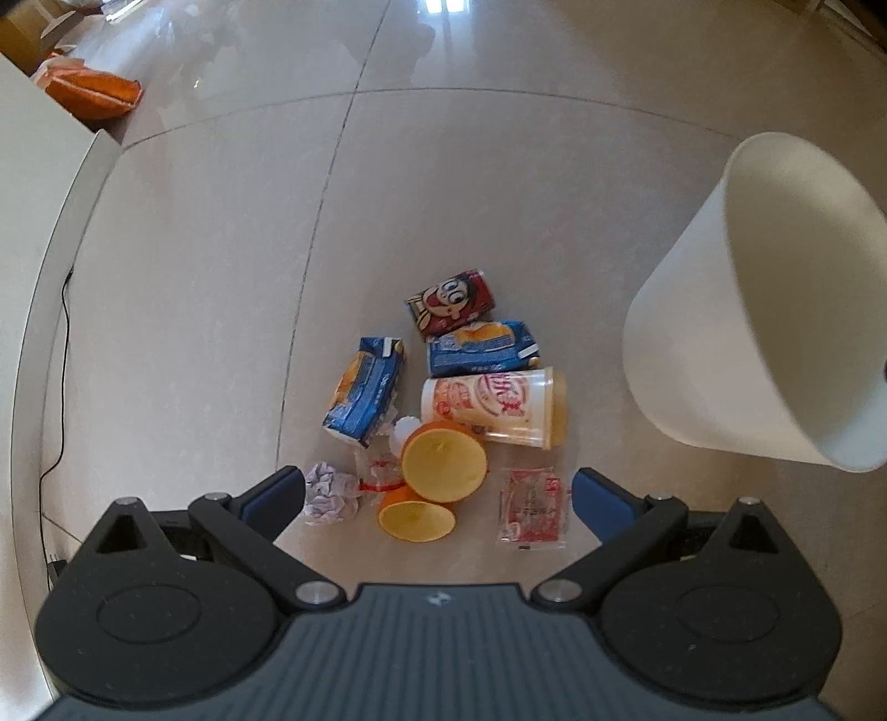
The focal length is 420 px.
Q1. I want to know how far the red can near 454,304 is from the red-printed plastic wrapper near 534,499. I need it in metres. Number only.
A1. 0.213

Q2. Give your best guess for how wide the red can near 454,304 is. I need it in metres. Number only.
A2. 0.047

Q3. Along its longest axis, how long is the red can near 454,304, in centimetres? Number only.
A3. 8.1

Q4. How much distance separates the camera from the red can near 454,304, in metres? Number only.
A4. 0.406

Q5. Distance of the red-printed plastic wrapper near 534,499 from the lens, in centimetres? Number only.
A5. 40.6

